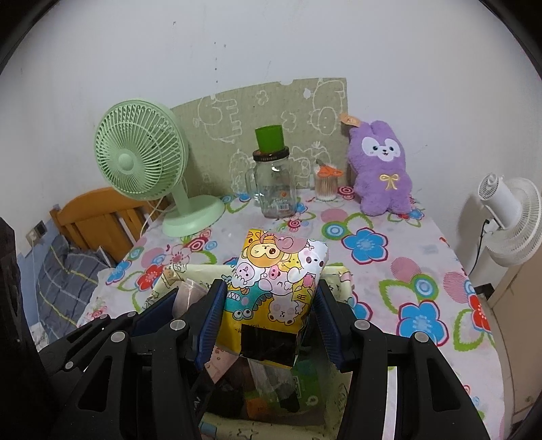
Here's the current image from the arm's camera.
At which pixel can you see the colourful cartoon tissue pack, and how far away, in centimetres?
276,281, 10.9 cm
Is the spot at 174,380 nearer to the camera than the spot at 309,94, or the other way round?
the spot at 174,380
Quick check: how far is the spot at 383,81 from the purple plush rabbit near 380,167?
about 23.3 cm
Do you see a floral tablecloth anywhere?
yes
Give me the depth of the spot at 347,326.
about 7.6 cm
